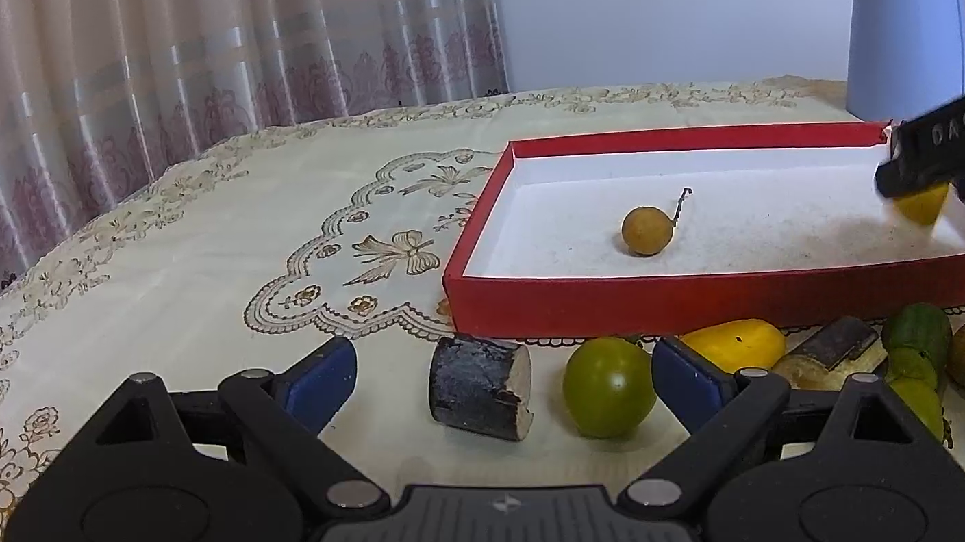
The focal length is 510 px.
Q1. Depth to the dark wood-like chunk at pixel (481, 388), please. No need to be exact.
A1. 17 centimetres.

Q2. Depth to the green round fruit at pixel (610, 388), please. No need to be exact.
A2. 16 centimetres.

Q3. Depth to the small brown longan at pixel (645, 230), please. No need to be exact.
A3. 26 centimetres.

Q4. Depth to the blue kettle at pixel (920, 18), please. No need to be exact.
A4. 36 centimetres.

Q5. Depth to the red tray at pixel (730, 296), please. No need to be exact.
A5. 19 centimetres.

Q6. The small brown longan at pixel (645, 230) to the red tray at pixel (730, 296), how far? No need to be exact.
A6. They're about 8 centimetres apart.

